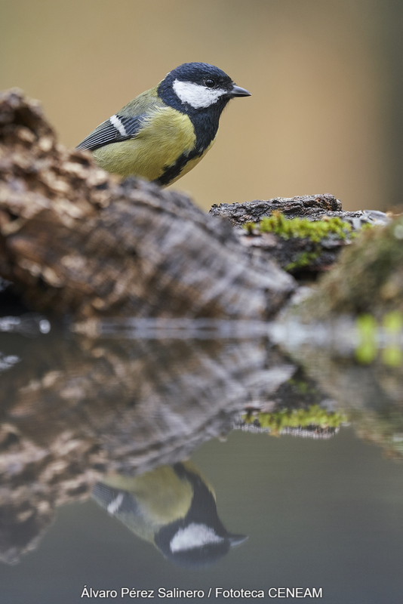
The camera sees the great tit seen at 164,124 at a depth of fourteen inches.
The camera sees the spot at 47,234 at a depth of nine inches.
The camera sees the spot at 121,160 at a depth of fourteen inches.
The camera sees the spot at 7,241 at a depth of nine inches.
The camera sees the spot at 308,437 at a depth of seven inches.
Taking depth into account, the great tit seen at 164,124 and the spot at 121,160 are one inch apart.
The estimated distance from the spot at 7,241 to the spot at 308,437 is four inches.
